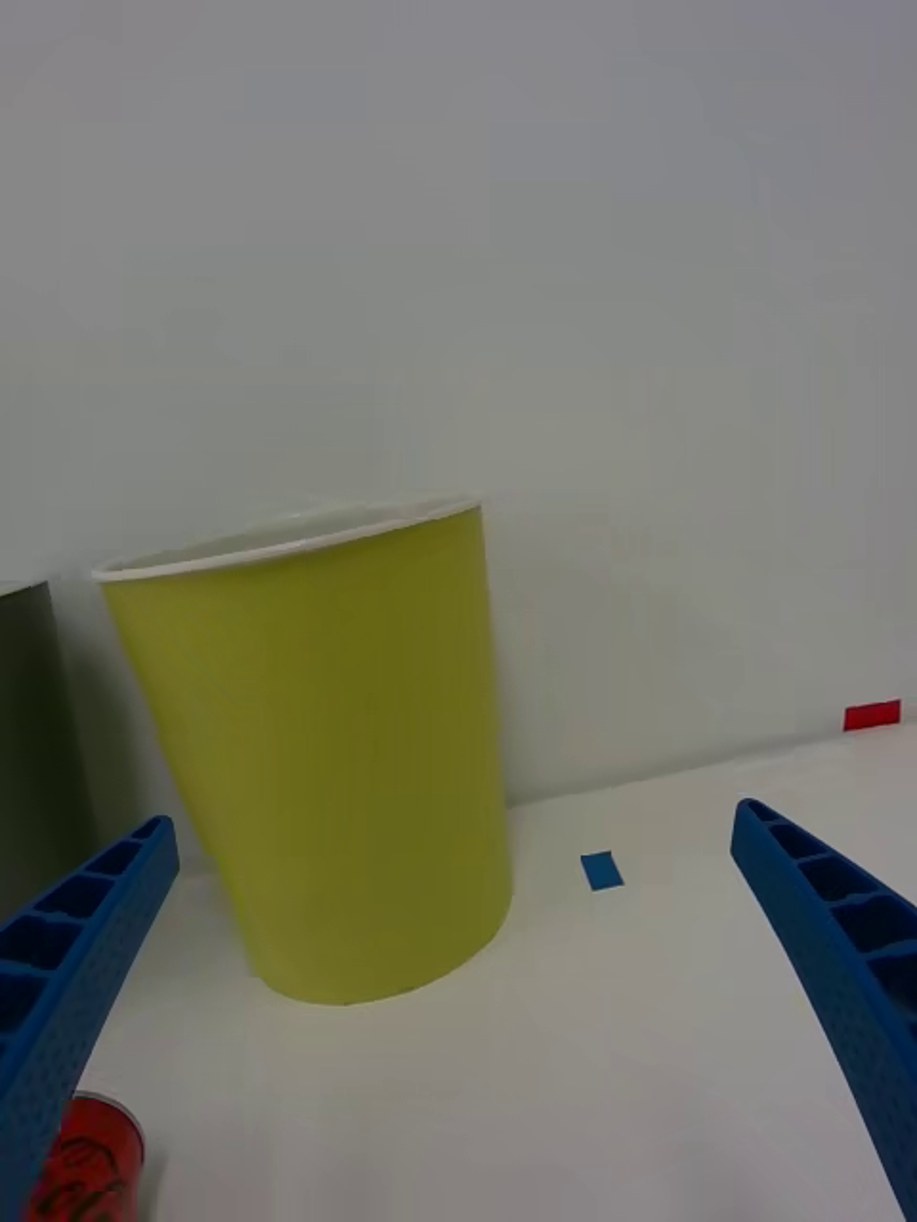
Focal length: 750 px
To pick up the light green bin, how wide is it across, in centimeters? No need to be exact.
Answer:
17 centimeters.
What length does the light green bin have, in centimeters? No need to be exact.
Answer:
28 centimeters.
Checking: how far is the light green bin located at (325, 762) from the red can located at (86, 1159), in centimeters? No need to be exact.
Answer:
16 centimeters.
Checking: how far is the light green bin from my camera right now, in centimeters? No need to be exact.
Answer:
34 centimeters.
